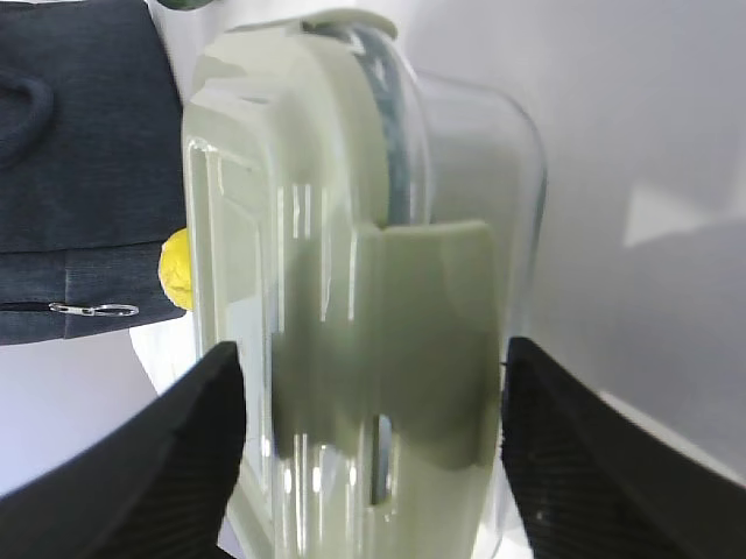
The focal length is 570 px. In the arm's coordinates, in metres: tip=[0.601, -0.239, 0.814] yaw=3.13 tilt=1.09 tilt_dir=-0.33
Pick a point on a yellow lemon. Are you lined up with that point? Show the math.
Yellow lemon: pixel (175, 268)
Spot straight below the gripper: (370, 378)
Offset right in the image: about -0.198 m
Offset up in the image: about -0.004 m
Image right, in the arm's axes = (cos(yaw), sin(yaw)) = (cos(3.13), sin(3.13)) = (-1.000, 0.012)
Image up, in the arm's axes = (-sin(yaw), cos(yaw)) = (-0.012, -1.000)
Move = offset right * image right + offset up * image up = -0.198 * (-1.000, 0.012) + (-0.004) * (-0.012, -1.000) = (0.198, 0.002) m
Target = tip + move = (0.601, -0.239) + (0.198, 0.002) = (0.799, -0.237) m
Length of the move = sqrt(0.198^2 + 0.002^2) = 0.198 m
Lined up (within 0.02 m)? 0.198 >= 0.02, so no
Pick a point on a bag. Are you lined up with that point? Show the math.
Bag: pixel (91, 192)
Spot straight below the gripper: (370, 378)
Offset right in the image: about -0.282 m
Offset up in the image: about 0.033 m
Image right, in the arm's axes = (cos(yaw), sin(yaw)) = (cos(3.13), sin(3.13)) = (-1.000, 0.012)
Image up, in the arm's axes = (-sin(yaw), cos(yaw)) = (-0.012, -1.000)
Move = offset right * image right + offset up * image up = -0.282 * (-1.000, 0.012) + 0.033 * (-0.012, -1.000) = (0.282, -0.036) m
Target = tip + move = (0.601, -0.239) + (0.282, -0.036) = (0.883, -0.275) m
Length of the move = sqrt(0.282^2 + (-0.036)^2) = 0.284 m
Lined up (within 0.02 m)? 0.284 >= 0.02, so no
